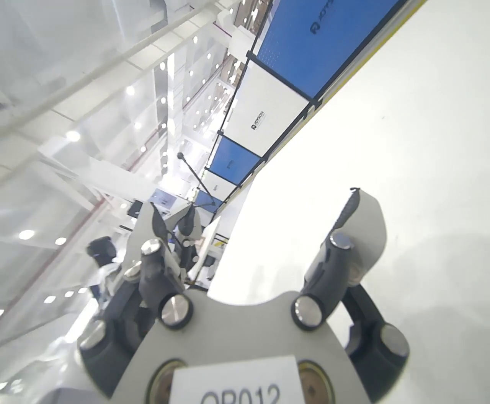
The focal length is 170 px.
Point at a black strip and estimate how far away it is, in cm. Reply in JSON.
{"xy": [250, 55], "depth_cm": 203.8}
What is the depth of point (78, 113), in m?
4.47
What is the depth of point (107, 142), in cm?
561.5
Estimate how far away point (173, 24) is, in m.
5.84
